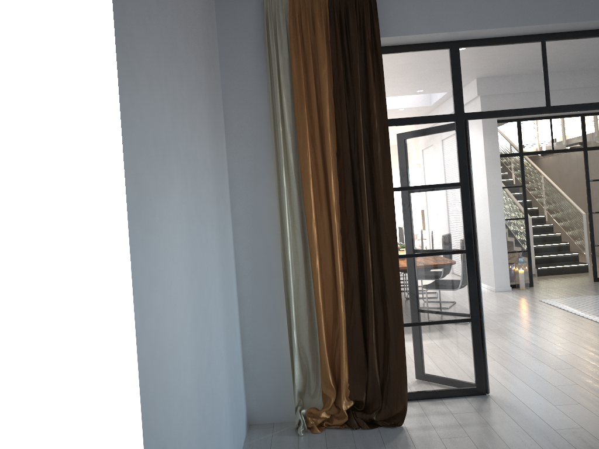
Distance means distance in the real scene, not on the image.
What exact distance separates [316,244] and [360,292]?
45 centimetres

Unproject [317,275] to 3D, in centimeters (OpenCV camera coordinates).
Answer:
(13, 45, 359)

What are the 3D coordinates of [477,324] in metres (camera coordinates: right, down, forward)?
(1.35, 0.86, 3.93)

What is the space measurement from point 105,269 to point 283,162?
15814 millimetres

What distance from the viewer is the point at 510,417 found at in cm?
351

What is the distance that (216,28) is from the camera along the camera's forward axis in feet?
12.2

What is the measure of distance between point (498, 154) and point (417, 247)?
15.9 feet

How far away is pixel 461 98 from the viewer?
3.94m

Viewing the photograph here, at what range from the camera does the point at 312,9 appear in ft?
12.1

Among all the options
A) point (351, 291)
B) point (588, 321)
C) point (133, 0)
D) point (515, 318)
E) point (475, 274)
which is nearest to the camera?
point (133, 0)

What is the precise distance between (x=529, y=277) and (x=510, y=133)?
234 centimetres

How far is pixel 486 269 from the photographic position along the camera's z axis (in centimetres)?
844

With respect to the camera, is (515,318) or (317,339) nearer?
(317,339)

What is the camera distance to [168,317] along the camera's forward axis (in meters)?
1.86

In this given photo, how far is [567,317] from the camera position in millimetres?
6144

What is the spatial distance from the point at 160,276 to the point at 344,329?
2.03m

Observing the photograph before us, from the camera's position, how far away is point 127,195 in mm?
1514

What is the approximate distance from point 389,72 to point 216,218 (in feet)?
6.05

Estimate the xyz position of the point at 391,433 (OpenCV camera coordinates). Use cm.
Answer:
(61, 146, 341)

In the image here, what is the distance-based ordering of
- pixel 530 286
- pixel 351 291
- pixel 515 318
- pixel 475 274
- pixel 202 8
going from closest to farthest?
1. pixel 202 8
2. pixel 351 291
3. pixel 475 274
4. pixel 515 318
5. pixel 530 286

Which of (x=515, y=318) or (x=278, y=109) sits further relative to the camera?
(x=515, y=318)

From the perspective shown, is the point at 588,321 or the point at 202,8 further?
the point at 588,321

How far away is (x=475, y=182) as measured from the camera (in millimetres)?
8620
